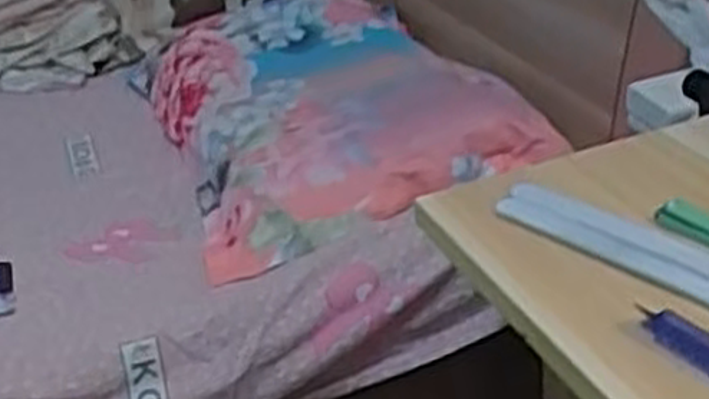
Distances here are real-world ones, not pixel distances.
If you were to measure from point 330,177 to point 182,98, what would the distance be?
36.0 cm

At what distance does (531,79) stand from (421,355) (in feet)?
1.70

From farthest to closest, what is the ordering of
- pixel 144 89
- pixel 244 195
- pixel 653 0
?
pixel 144 89 → pixel 244 195 → pixel 653 0

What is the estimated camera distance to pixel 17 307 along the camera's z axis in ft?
3.65

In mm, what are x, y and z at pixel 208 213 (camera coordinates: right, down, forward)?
(-169, 16, 1249)

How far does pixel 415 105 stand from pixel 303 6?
36.7cm

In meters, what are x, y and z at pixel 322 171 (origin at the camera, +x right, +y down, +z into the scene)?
(-0.036, -0.031, 1.190)

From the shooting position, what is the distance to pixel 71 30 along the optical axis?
1.67 meters

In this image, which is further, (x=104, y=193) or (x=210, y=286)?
(x=104, y=193)

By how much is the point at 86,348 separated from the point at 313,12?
0.68 meters

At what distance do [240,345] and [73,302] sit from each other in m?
0.19

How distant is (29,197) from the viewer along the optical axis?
1.39 meters

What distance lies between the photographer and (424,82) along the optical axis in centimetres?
131.2

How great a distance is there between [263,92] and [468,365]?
44.5 centimetres

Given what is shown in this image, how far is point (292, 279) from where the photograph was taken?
1129 mm

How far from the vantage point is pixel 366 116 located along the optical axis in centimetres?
126.5

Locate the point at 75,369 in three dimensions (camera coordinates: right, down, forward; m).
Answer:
(-0.271, 0.165, 1.046)

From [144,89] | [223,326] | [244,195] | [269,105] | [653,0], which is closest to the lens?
[653,0]

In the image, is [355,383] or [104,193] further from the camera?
[104,193]

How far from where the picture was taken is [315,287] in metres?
1.13

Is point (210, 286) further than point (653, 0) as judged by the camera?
Yes

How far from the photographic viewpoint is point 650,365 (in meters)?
0.51

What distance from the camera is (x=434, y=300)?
1.14 meters
